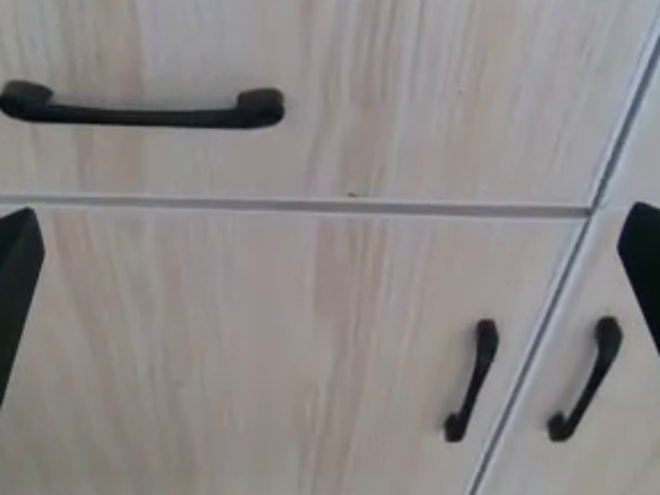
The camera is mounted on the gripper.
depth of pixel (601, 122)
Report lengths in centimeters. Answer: Relative to the camera, pixel (601, 122) sits at a depth of 34.2 cm.
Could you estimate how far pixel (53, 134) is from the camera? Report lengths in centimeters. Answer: Along the camera's viewing axis, pixel (53, 134) is 33.6 cm out.
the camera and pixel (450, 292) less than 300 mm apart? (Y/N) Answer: N.
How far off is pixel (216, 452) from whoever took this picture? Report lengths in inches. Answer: Pixel (216, 452) lies at roughly 21.7 in from the camera.
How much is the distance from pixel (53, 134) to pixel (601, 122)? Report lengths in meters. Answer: The distance from pixel (53, 134) to pixel (601, 122) is 0.243 m.
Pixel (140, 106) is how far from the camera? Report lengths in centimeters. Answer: In this image, the depth of pixel (140, 106) is roughly 32.5 cm.
